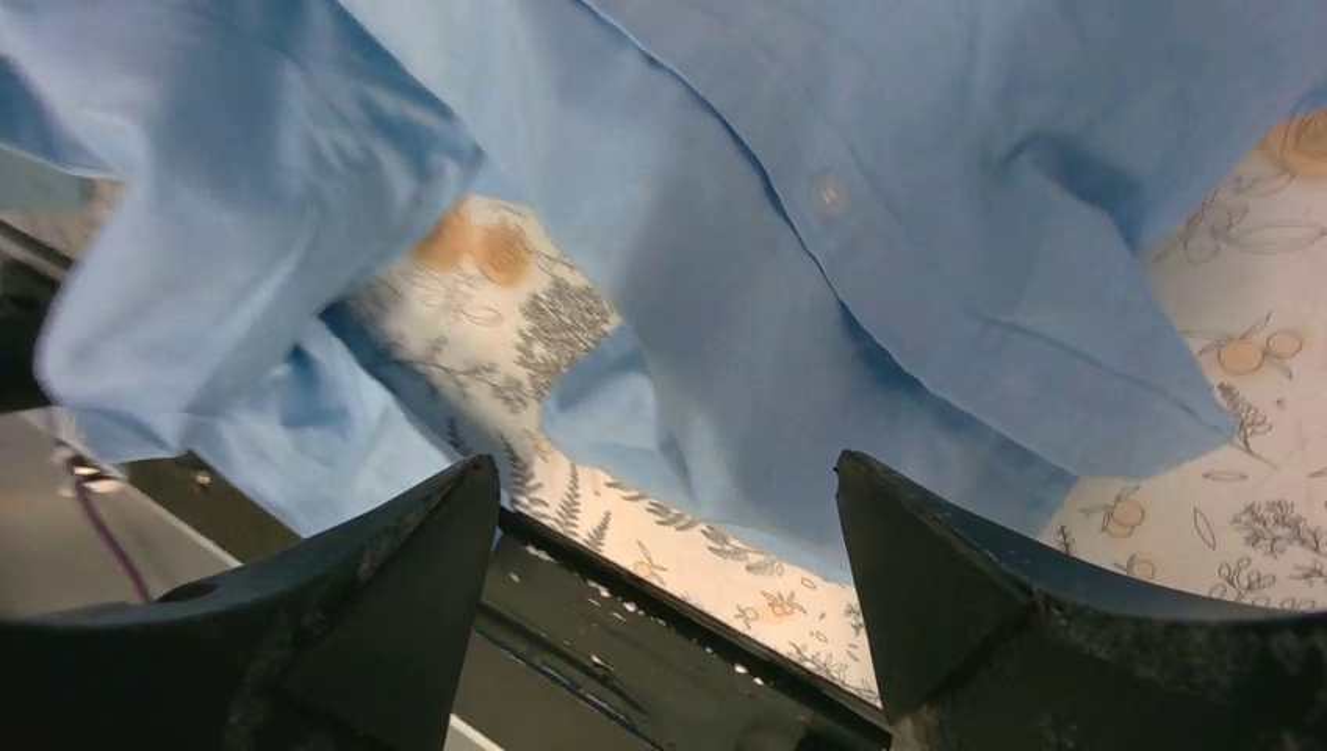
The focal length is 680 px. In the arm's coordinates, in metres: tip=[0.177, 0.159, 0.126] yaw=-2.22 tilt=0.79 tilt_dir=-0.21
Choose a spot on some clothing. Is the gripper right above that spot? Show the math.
Clothing: at (730, 113)
Spot straight below the gripper: (709, 437)
Offset right in the image ≈ 0.002 m
Offset up in the image ≈ 0.080 m
Image right, in the arm's axes = (cos(yaw), sin(yaw)) = (cos(-2.22), sin(-2.22)) = (-0.605, -0.797)
Image up, in the arm's axes = (-sin(yaw), cos(yaw)) = (0.797, -0.605)
Move = offset right * image right + offset up * image up = 0.002 * (-0.605, -0.797) + 0.080 * (0.797, -0.605) = (0.063, -0.050) m
Target = tip + move = (0.177, 0.159) + (0.063, -0.050) = (0.240, 0.109) m
Length of the move = sqrt(0.063^2 + (-0.050)^2) = 0.080 m
Lined up (within 0.02 m)? 0.080 >= 0.02, so no
